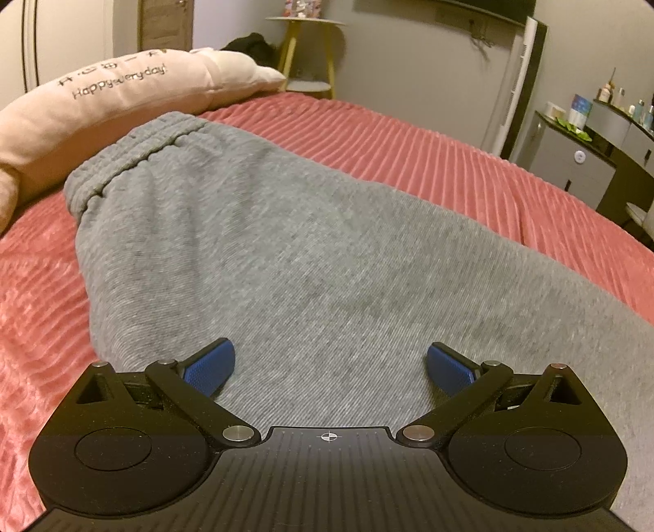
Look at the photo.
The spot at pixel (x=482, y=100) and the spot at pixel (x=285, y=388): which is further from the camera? the spot at pixel (x=482, y=100)
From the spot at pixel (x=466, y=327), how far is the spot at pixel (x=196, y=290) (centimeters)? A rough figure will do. roughly 16 centimeters
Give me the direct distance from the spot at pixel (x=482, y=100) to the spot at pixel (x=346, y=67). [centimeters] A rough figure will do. roughly 87 centimeters
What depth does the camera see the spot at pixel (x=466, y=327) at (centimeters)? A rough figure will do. roughly 17 centimeters
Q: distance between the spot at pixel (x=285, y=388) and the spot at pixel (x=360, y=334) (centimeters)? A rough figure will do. roughly 5 centimeters
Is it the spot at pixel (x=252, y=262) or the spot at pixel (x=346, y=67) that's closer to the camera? the spot at pixel (x=252, y=262)
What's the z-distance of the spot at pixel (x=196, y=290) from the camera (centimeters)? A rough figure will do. roughly 16 centimeters
